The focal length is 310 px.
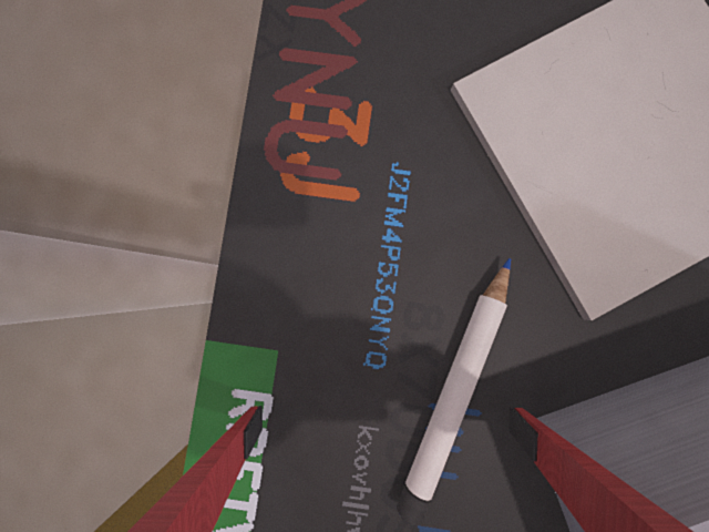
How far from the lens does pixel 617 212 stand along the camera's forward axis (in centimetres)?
11.9

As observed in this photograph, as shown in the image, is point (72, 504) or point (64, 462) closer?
point (64, 462)

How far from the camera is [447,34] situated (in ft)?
0.421

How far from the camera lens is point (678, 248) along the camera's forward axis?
11.8 centimetres

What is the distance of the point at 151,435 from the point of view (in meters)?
0.671

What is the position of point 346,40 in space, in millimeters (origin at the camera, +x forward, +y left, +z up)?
(128, 3, 92)

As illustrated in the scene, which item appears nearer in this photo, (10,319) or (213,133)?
(10,319)

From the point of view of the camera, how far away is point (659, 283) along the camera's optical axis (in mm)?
121

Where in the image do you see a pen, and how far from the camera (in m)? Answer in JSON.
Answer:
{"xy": [453, 400], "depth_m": 0.109}

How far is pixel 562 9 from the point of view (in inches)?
5.07

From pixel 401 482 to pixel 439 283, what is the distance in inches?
2.98

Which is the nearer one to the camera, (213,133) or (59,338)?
(59,338)

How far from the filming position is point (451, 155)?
0.410 feet

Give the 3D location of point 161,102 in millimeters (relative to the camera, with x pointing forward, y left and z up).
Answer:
(498, 307, 259)

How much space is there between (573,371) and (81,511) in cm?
75.2

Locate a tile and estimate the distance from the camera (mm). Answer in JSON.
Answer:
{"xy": [605, 144], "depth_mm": 121}

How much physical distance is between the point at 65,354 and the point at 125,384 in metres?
0.161

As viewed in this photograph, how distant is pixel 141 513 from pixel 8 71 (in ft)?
3.596

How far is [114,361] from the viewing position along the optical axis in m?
0.516
